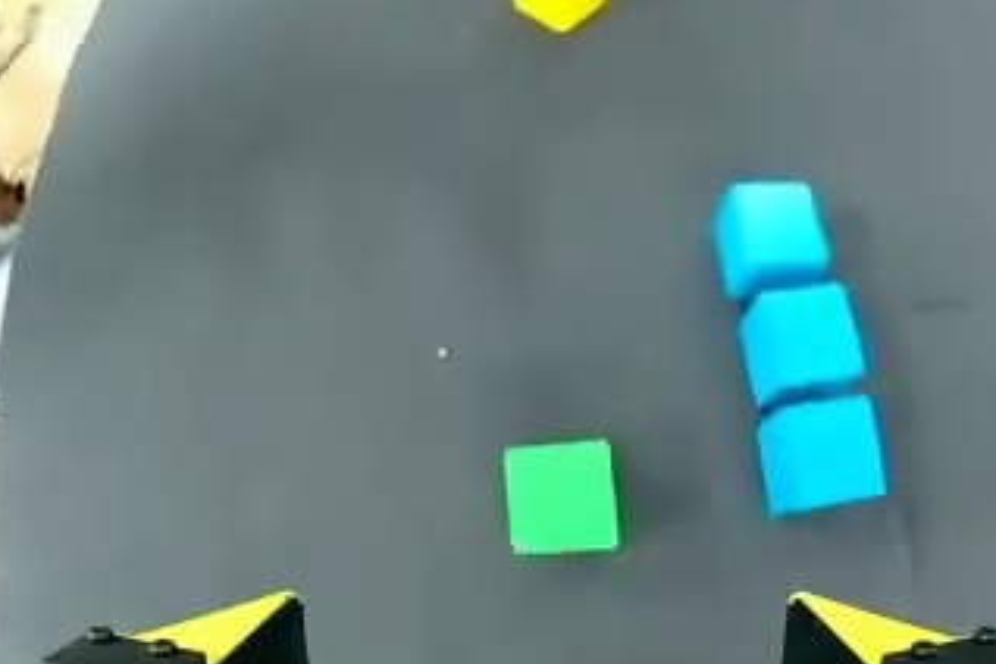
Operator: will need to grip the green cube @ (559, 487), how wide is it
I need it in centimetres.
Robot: 3.0 cm
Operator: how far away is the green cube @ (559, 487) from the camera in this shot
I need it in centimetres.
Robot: 18.3 cm
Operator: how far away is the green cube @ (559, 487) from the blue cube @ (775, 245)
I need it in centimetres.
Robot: 10.4 cm
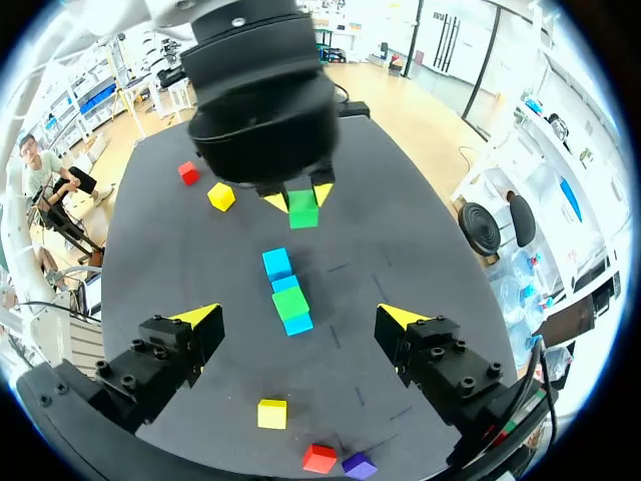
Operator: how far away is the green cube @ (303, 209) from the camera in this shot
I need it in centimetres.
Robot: 21.8 cm
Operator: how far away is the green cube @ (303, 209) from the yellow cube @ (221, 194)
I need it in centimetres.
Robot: 16.2 cm
